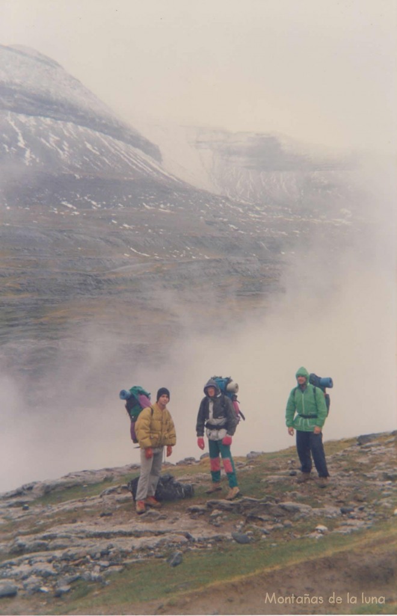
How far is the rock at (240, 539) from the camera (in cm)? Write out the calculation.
Edge pixels: (231, 535), (251, 540)
Actual size ≈ 33.4 cm
Size in the image = √((251 - 231)² + (540 - 535)²) = 21 px
Focal length ≈ 580 px
Distance = focal length · actual size / size in the image = 580 · 33.4 / 21 = 922.5 cm
